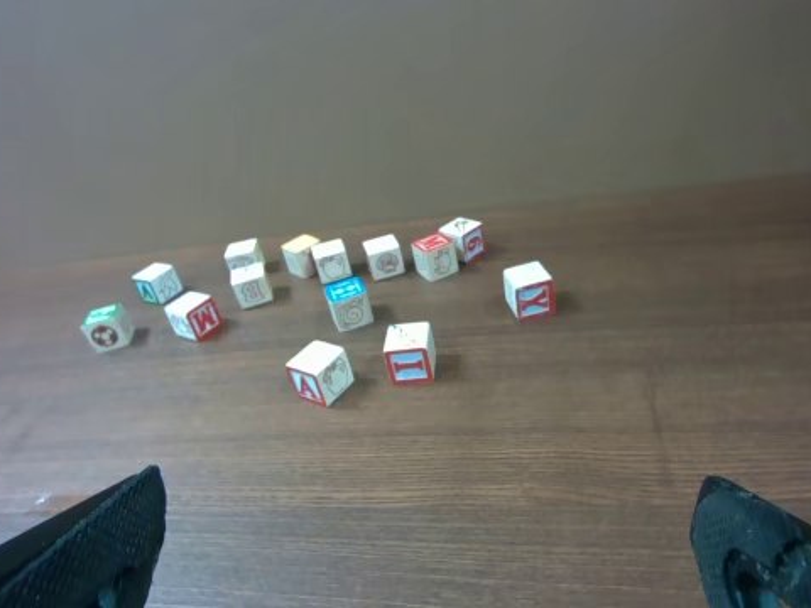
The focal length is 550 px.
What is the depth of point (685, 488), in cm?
27.0
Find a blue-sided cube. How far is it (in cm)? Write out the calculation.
Pixel: (345, 293)
Endpoints: (341, 281), (356, 326)
Size in the image = sqrt((356 - 341)**2 + (326 - 281)**2) = 47 px
Physical size ~ 3.8 cm
Depth = focal length * physical size / size in the image = 550 * 3.8 / 47 = 44.5 cm
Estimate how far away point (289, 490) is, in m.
0.31
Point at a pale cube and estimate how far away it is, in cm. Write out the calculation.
Pixel: (320, 369)
Endpoints: (303, 351), (339, 394)
Size in the image = sqrt((339 - 303)**2 + (394 - 351)**2) = 56 px
Physical size ~ 3.8 cm
Depth = focal length * physical size / size in the image = 550 * 3.8 / 56 = 37.3 cm
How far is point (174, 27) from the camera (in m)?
0.53
